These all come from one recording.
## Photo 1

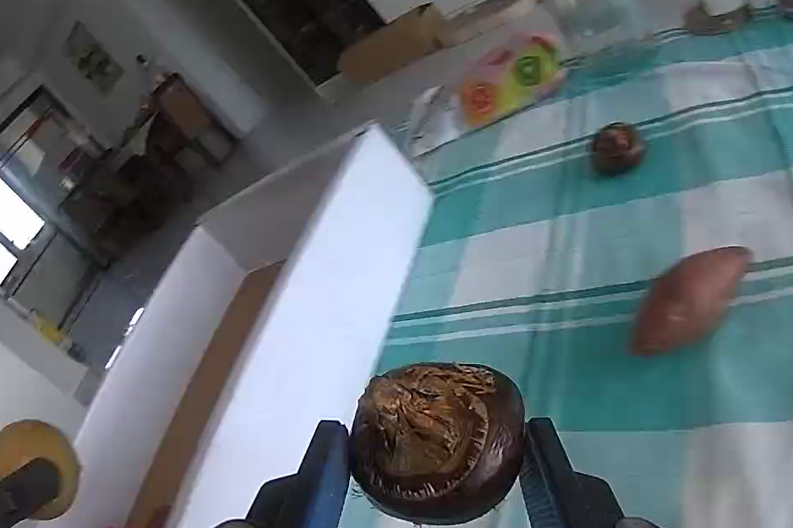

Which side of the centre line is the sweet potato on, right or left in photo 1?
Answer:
right
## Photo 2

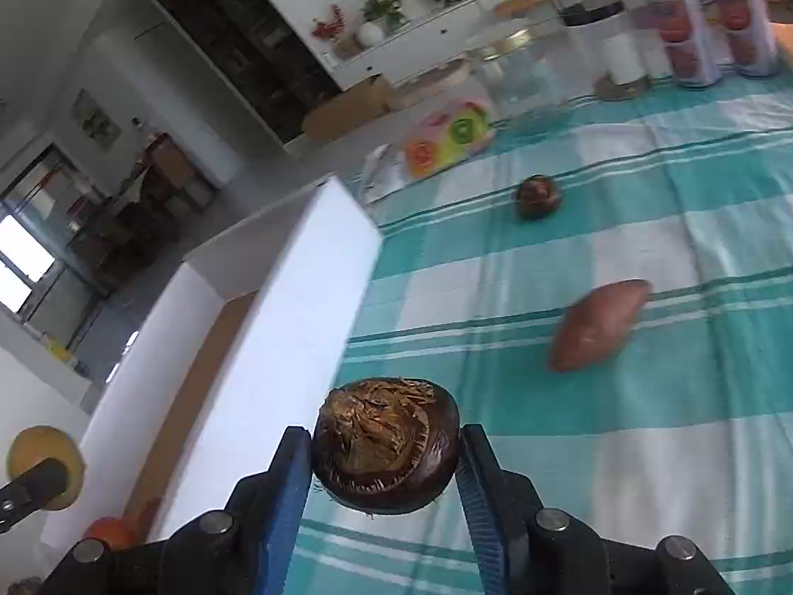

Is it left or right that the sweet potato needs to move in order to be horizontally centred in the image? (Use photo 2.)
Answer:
left
